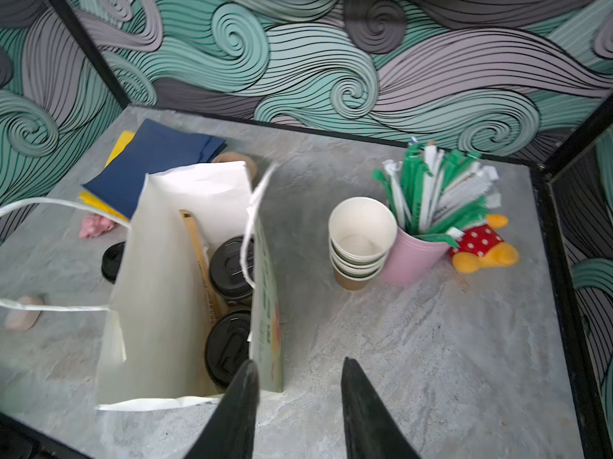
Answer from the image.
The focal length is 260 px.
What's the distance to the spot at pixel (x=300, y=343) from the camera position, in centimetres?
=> roughly 43.9cm
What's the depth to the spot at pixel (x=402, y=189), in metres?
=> roughly 0.394m
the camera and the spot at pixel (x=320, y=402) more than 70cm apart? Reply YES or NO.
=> NO
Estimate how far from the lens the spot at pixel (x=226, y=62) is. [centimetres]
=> roughly 64.1cm
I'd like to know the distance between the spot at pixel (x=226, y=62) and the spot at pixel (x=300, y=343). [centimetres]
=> roughly 64.1cm
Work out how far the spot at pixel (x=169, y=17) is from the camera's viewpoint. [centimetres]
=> roughly 58.9cm
